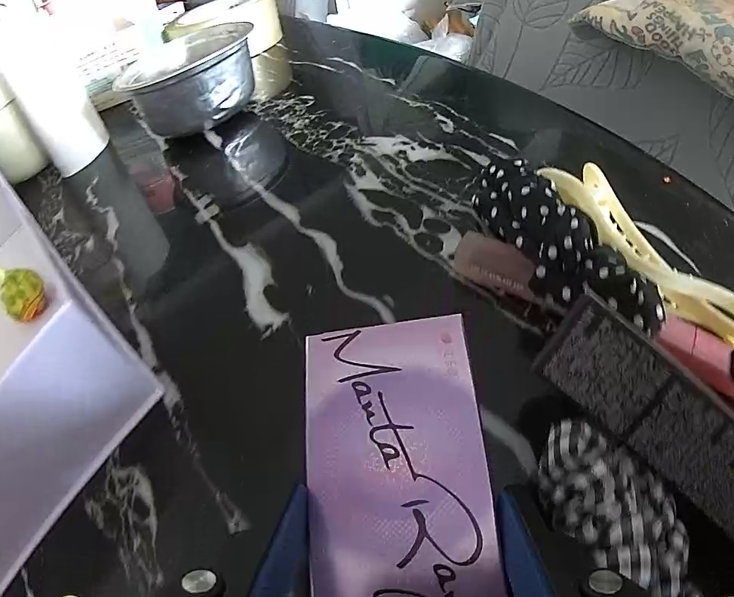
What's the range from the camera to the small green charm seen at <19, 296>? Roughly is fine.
7 in.
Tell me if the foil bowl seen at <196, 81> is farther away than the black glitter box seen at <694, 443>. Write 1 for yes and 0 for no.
1
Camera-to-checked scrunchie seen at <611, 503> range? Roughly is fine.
4 in.
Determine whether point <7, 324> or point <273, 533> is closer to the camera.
Point <273, 533>.
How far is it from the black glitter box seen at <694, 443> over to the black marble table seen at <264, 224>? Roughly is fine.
7 in.
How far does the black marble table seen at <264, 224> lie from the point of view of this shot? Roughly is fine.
8 in.
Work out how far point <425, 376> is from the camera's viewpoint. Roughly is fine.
5 in.
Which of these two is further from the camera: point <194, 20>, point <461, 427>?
Point <194, 20>.
